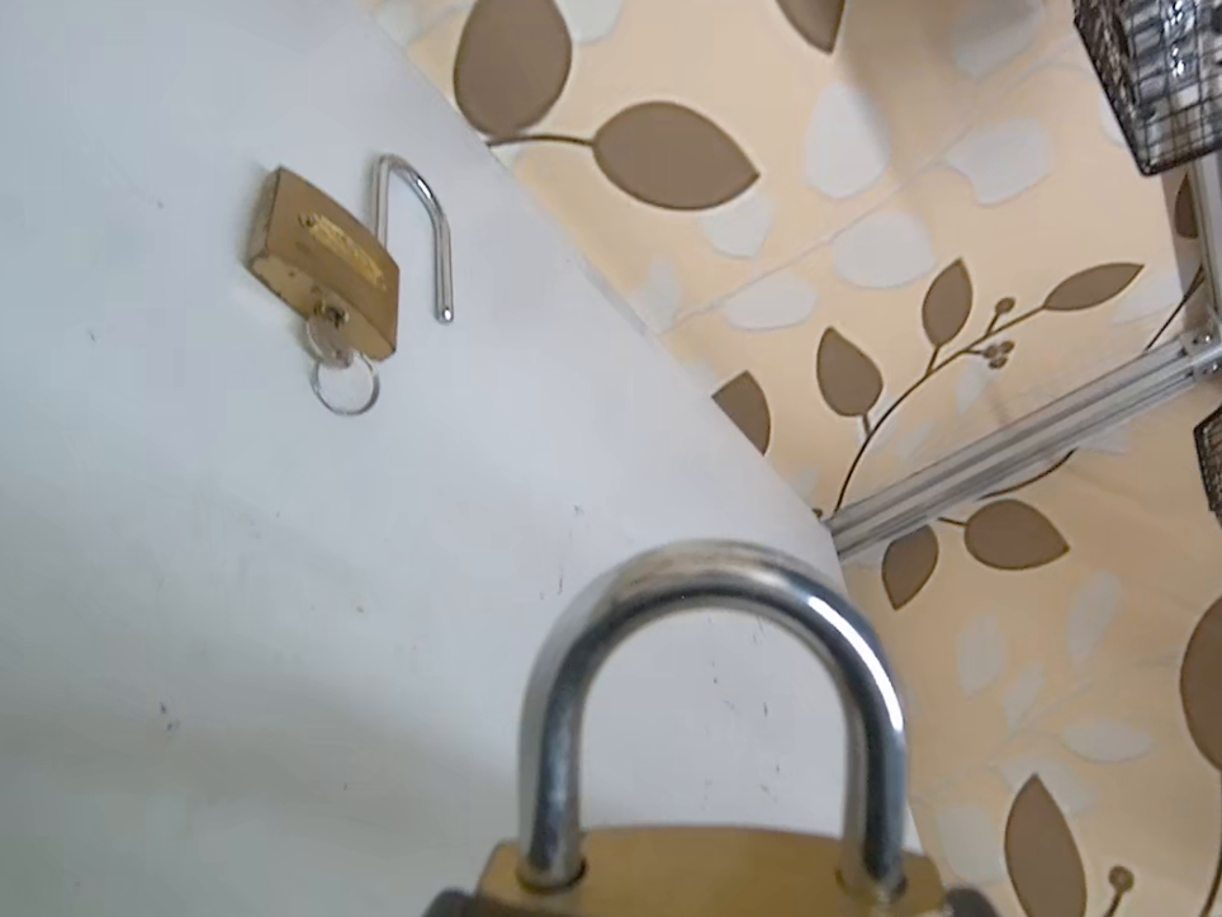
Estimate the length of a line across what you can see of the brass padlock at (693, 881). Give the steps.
Actual size ≈ 4.6 cm
Opposite edges: (479, 884), (939, 879)
Size in the image = sqrt((939 - 479)^2 + (884 - 879)^2) = 460 px
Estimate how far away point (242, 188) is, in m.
0.301
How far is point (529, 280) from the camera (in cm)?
47.7
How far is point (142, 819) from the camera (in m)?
0.182
